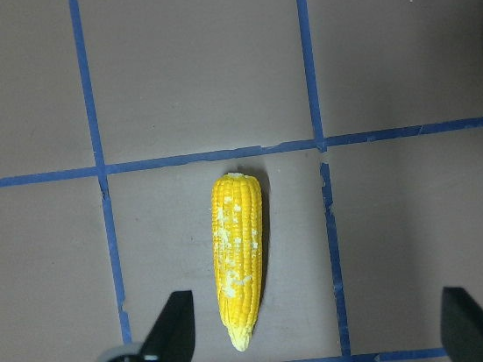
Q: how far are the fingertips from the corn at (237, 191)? It measures 23.5 centimeters.
